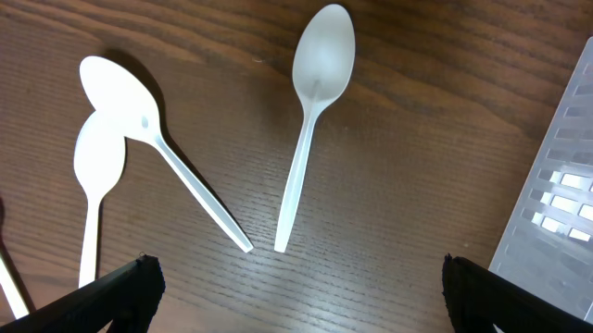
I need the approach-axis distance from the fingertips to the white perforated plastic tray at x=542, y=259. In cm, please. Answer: Approximately 6.3 cm
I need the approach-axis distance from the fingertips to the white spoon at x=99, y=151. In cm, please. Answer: Approximately 12.7 cm
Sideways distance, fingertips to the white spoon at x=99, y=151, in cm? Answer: Left 14.3 cm
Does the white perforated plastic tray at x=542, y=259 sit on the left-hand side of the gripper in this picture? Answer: Nope
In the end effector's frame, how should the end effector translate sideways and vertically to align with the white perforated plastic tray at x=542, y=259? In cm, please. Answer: Right 14.4 cm and down 5.3 cm
